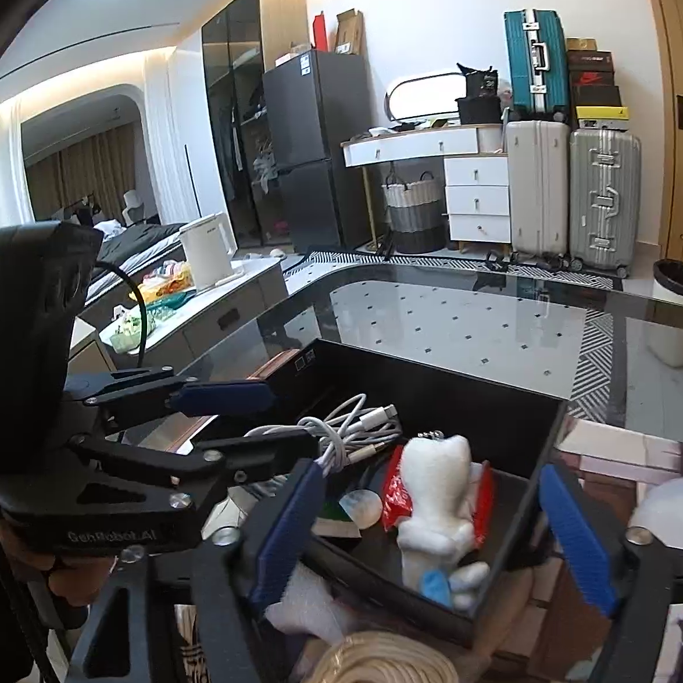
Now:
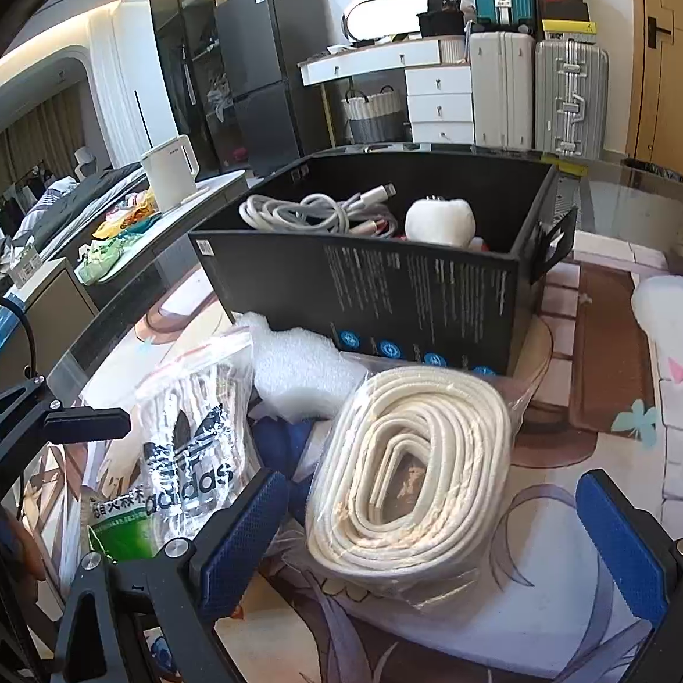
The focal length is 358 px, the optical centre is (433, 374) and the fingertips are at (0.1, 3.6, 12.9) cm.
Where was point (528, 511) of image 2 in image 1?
out of view
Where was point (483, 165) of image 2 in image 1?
[489, 391]
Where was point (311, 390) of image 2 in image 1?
[304, 627]
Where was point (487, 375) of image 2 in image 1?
[450, 645]
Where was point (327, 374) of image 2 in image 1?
[318, 616]
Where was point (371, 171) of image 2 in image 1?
[376, 370]
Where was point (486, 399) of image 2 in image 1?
[441, 674]
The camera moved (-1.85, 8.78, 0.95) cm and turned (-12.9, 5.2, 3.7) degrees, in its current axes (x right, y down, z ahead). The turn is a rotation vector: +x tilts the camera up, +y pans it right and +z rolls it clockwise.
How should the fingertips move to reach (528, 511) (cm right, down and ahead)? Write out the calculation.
Match in image 1: out of view, so can't triangulate
Depth by eye ≈ 12.3 cm
Right of the camera ≈ 3.5 cm
Down from the camera ≈ 5.1 cm
From the fingertips = (right, down, depth) - fingertips = (3.5, 5.1, 12.3) - (0.1, 3.6, 12.9) = (3.4, 1.5, -0.6) cm
Between the fingers? maybe
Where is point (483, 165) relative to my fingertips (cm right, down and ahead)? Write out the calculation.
Match in image 1: (489, 391)
Lens distortion: too large to triangulate
Depth by eye ≈ 18.1 cm
Right of the camera ≈ 2.9 cm
Down from the camera ≈ -12.2 cm
From the fingertips = (right, down, depth) - fingertips = (2.9, -12.2, 18.1) - (0.1, 3.6, 12.9) = (2.8, -15.8, 5.2) cm
Between the fingers? no
